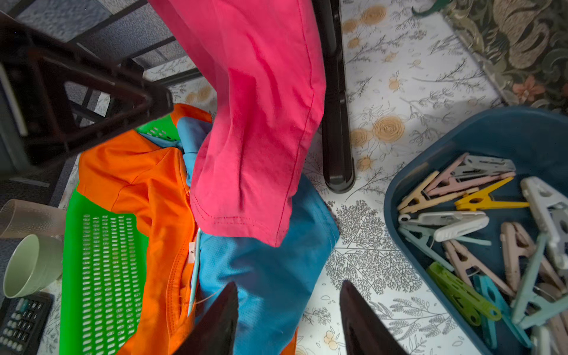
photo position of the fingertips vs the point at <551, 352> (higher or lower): higher
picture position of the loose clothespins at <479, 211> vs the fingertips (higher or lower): higher
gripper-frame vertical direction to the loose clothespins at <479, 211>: down
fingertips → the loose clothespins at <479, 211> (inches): 9.1
